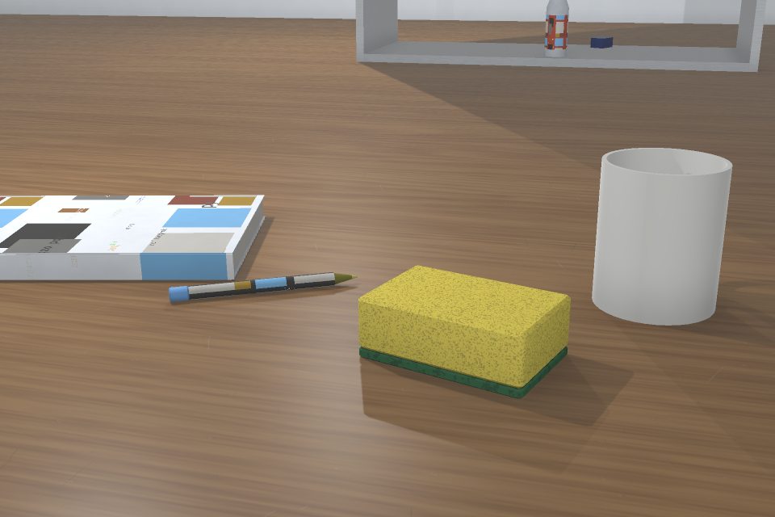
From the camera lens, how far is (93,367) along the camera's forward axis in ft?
1.809

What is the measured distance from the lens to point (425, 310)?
0.530 m

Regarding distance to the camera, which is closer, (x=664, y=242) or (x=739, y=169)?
(x=664, y=242)

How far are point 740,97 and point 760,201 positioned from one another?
0.691m

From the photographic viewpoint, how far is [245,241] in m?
0.757

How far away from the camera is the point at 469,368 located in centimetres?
52.1

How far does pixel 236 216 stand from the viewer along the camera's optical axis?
0.783 meters

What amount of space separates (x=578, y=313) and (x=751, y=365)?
0.399 ft

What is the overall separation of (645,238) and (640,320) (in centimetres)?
5.8

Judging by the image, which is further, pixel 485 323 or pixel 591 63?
pixel 591 63

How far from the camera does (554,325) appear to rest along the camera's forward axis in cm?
53.4

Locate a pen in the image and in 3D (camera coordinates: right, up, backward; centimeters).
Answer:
(257,286), at (-9.5, -2.0, -66.3)

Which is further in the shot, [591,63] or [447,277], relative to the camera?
[591,63]

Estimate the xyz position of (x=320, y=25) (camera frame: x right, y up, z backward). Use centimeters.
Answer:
(-22.2, 76.8, -298.9)

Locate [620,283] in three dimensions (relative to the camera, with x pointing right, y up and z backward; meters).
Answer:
(0.158, -0.017, -0.613)

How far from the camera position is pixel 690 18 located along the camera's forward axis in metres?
2.961

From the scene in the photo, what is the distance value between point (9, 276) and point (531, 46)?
5.461 ft

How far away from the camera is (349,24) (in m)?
3.013
